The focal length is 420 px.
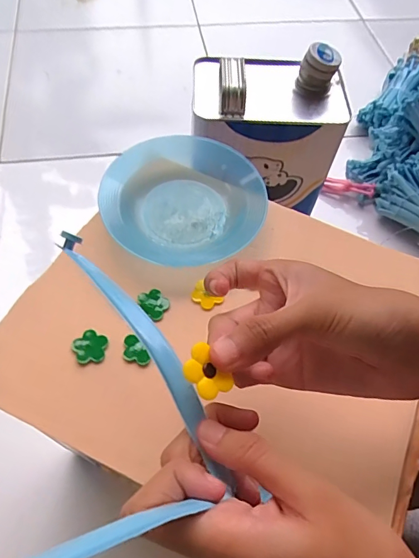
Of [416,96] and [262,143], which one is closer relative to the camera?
[262,143]

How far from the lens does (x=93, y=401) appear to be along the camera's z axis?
26.9 centimetres

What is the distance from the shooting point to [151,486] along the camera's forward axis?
0.158 meters

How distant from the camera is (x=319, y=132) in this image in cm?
43.4

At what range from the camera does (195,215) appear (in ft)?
1.132

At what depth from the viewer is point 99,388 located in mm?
273

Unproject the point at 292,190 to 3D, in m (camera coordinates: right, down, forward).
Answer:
(0.101, -0.108, 0.510)

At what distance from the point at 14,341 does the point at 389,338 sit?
0.765 ft

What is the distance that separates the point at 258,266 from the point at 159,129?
123.1cm

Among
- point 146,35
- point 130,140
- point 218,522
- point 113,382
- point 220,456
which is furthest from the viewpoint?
point 130,140

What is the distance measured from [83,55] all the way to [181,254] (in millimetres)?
994

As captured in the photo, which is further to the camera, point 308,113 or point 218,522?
point 308,113

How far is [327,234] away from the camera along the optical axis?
1.135ft

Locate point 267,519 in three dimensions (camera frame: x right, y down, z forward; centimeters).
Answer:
(2.1, 8.6, 15.0)

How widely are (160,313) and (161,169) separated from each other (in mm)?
136

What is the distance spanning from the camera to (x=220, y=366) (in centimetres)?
17.6

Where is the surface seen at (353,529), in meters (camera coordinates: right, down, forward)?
(0.053, 0.092, 0.153)

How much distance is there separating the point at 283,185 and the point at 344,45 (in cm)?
64.8

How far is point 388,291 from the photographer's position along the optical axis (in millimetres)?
203

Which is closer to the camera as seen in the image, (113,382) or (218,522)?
(218,522)

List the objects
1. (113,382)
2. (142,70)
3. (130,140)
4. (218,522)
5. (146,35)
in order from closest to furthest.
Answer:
(218,522), (113,382), (146,35), (142,70), (130,140)

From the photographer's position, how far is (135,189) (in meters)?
0.350

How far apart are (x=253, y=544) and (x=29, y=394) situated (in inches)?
7.03
